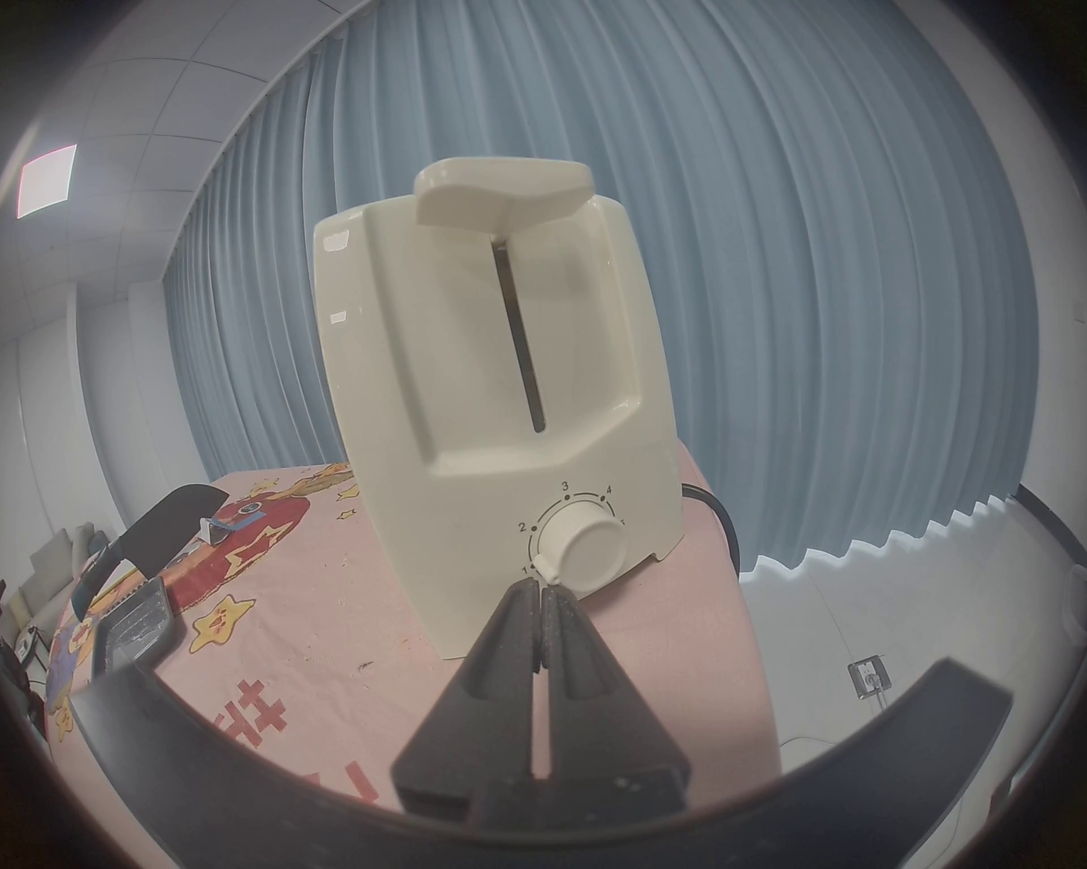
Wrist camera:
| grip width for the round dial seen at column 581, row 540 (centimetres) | 3.0 |
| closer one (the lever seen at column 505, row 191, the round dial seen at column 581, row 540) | lever |
